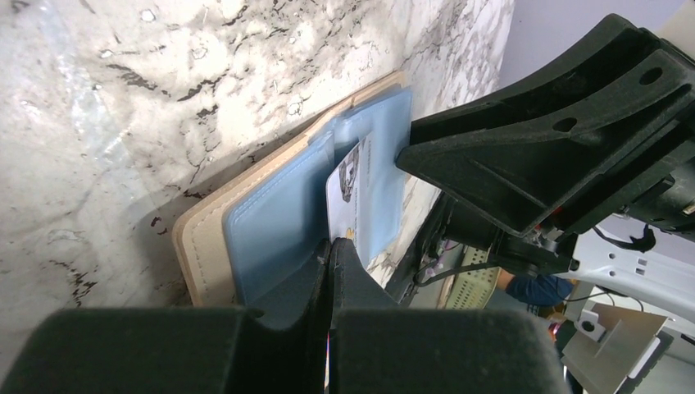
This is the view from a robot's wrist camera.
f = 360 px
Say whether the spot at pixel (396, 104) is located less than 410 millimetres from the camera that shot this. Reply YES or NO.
YES.
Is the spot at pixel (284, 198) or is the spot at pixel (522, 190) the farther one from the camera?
The spot at pixel (522, 190).
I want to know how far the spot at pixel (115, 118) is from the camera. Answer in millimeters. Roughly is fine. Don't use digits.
Seventy-three millimetres.
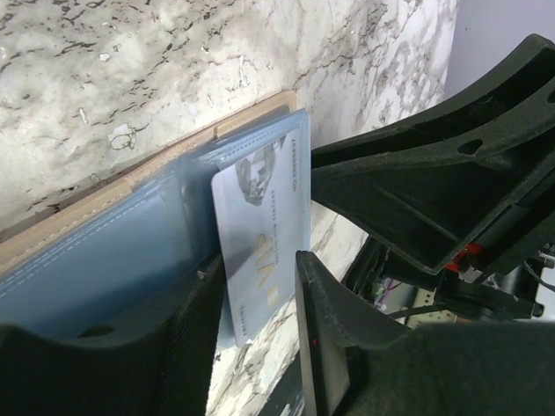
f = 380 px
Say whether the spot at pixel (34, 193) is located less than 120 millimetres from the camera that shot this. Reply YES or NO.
YES.
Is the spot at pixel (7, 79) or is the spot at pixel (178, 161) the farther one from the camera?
The spot at pixel (178, 161).
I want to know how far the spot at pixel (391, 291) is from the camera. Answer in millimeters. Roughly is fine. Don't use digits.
Five hundred thirty-eight millimetres.
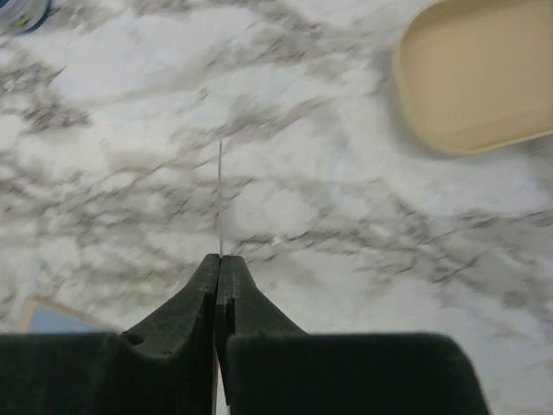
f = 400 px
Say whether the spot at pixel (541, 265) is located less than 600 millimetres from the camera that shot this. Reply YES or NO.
YES.
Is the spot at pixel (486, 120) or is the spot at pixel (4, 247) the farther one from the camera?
The spot at pixel (4, 247).
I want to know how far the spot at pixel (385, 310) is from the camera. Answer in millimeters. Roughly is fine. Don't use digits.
Three hundred fifteen millimetres.
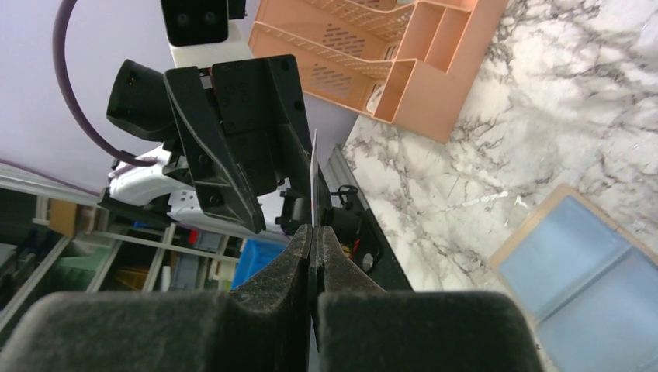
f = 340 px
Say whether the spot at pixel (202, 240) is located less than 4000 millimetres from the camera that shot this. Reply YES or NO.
YES.
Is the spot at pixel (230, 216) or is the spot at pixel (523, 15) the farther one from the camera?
The spot at pixel (523, 15).
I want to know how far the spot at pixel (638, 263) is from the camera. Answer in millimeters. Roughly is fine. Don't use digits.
Two hundred twenty-three millimetres.
